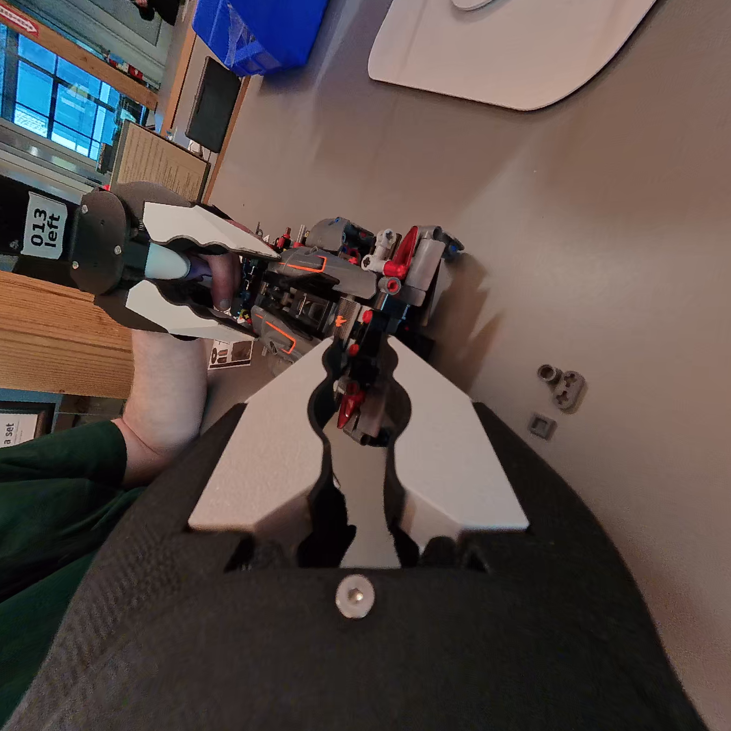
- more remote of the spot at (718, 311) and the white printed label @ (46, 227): white printed label @ (46, 227)
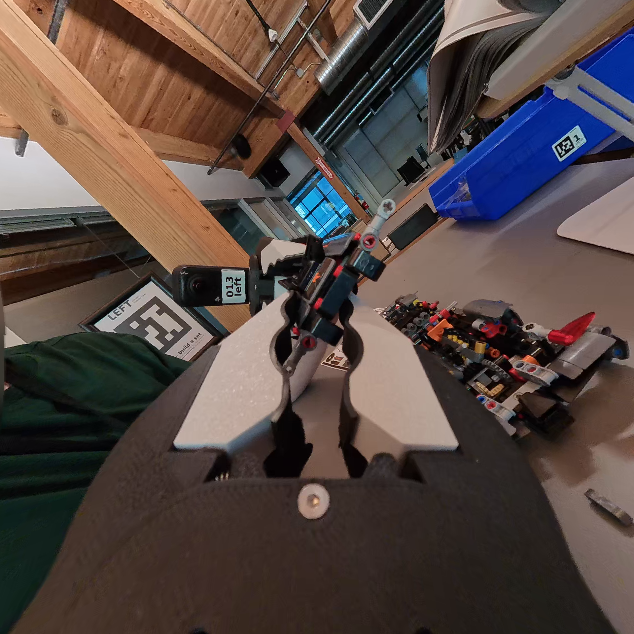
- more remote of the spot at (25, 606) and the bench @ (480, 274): bench @ (480, 274)
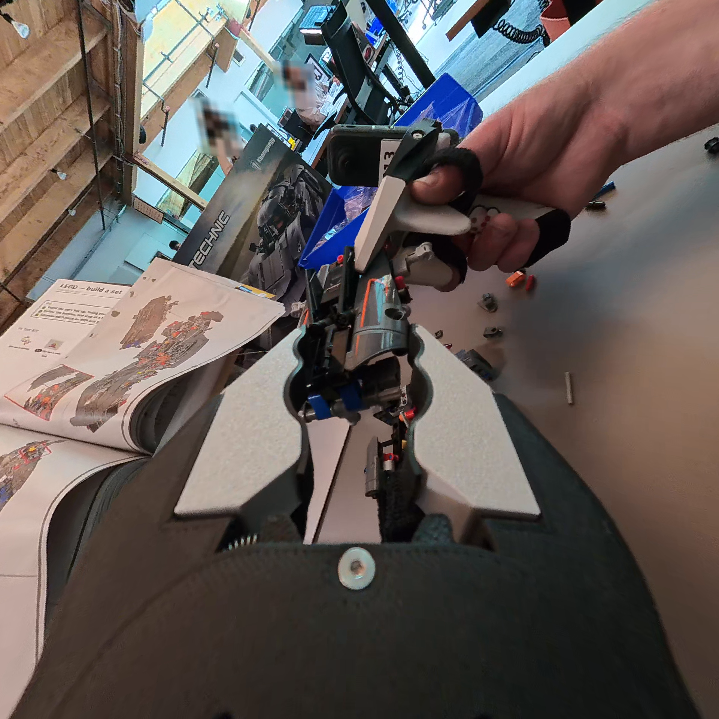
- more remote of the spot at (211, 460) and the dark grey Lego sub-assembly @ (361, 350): dark grey Lego sub-assembly @ (361, 350)
